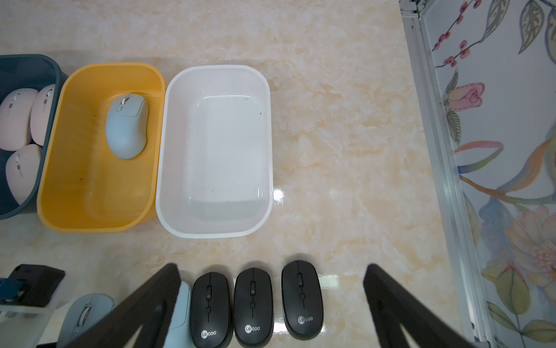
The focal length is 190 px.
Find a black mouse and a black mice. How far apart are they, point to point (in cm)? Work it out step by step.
Black mouse: pixel (253, 308), depth: about 27.3 cm
Black mice: pixel (302, 296), depth: about 27.6 cm
Offset across the image: about 7.0 cm
Depth offset = 27.6 - 27.3 = 0.3 cm
Distance = sqrt(offset across the image^2 + depth offset^2) = sqrt(7.0^2 + 0.3^2) = 7.0 cm
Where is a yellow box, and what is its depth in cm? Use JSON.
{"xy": [97, 190], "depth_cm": 33.4}
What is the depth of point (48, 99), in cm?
34.0
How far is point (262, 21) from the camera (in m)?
0.410
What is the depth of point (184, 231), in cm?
26.4
